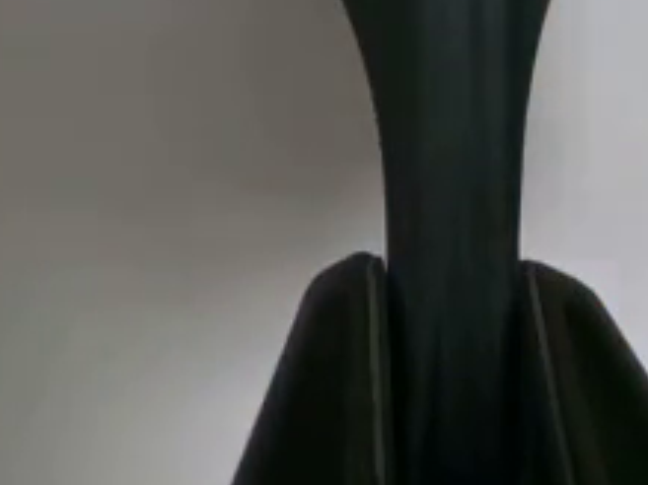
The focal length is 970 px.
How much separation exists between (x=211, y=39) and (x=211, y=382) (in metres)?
0.076

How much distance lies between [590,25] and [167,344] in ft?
0.387

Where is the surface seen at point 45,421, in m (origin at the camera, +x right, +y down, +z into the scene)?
(-0.062, 0.041, 0.219)

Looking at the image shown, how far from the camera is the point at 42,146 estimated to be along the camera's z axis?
21.5 cm

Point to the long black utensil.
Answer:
[442,140]

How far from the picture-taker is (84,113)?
215mm

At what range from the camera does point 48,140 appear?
0.215m

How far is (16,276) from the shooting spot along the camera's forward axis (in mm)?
217

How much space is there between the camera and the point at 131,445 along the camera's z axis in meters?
0.219

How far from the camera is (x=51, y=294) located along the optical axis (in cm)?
21.7

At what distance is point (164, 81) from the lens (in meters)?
0.215

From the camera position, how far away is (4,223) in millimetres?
216

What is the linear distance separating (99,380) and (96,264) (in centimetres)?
2.6

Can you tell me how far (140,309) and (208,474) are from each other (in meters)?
0.041

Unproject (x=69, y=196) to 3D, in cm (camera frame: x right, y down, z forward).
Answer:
(-5.5, -1.0, 21.6)
